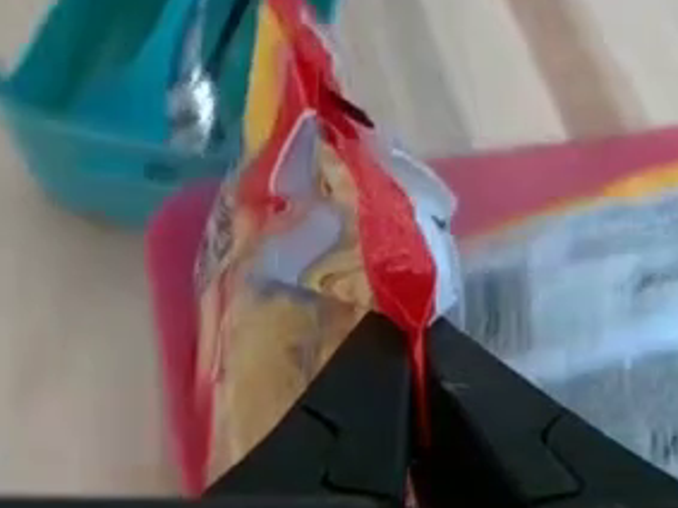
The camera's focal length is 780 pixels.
Point x=70, y=454 nearer to the lens than point x=566, y=461? Answer yes or no. no
camera to point x=473, y=161 distance pls
Measure in centimeters. about 23.2 cm
Is point x=118, y=68 at less than 45 cm from the camera? Answer yes or no. yes
Between point x=566, y=461 and point x=513, y=200, how far is it in centimeters? about 16.2 cm
How far are point x=70, y=454 and point x=566, y=135 from each other in centimeters? about 23.0 cm
